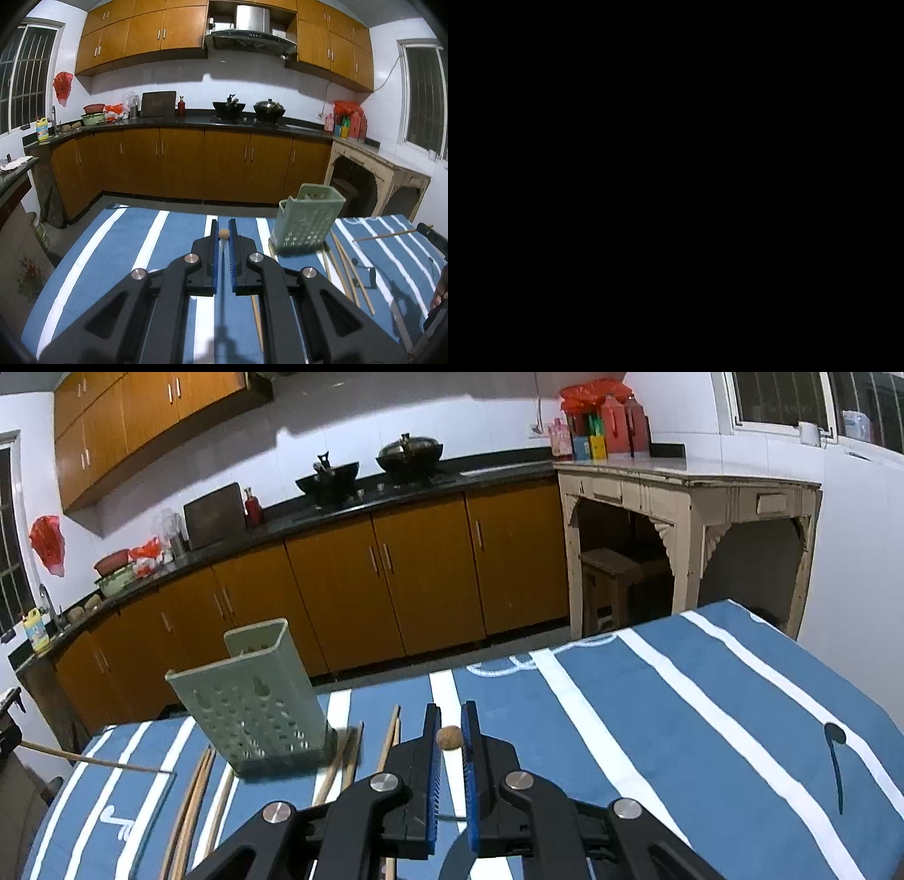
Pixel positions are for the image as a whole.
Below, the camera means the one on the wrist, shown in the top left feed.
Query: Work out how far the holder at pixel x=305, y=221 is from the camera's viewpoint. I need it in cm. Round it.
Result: 30
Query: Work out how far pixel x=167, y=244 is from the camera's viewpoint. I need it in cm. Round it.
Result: 35
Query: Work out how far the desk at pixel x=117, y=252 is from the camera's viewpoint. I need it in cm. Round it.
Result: 30
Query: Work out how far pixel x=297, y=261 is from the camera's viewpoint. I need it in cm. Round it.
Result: 32
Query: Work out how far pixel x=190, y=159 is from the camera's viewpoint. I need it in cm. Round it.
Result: 146
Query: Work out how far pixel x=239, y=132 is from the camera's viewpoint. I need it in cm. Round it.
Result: 137
